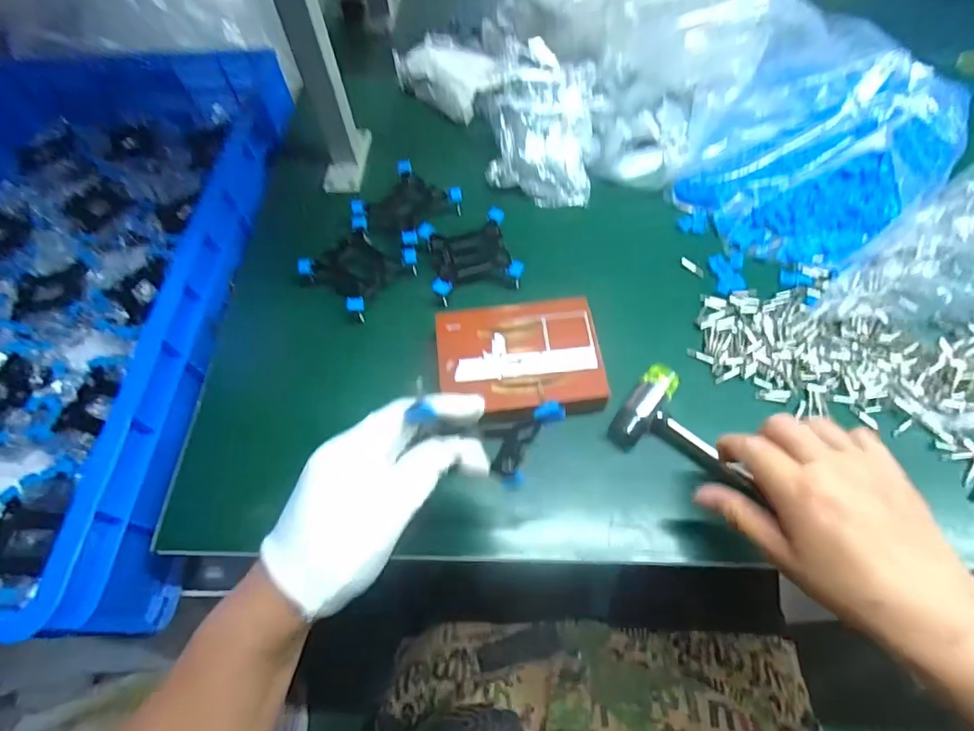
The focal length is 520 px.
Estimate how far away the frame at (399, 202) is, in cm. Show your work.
Endpoints: (351, 226), (459, 187)
Actual size ≈ 12.3 cm
Size in pixels = √((459 - 351)² + (226 - 187)²) = 115 px
Depth = focal length × actual size / size in pixels = 520 × 12.3 / 115 = 55.6 cm
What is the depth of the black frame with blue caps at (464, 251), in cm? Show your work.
Endpoints: (431, 286), (523, 263)
Actual size ≈ 9.5 cm
Size in pixels = √((523 - 431)² + (286 - 263)²) = 95 px
Depth = focal length × actual size / size in pixels = 520 × 9.5 / 95 = 52.0 cm
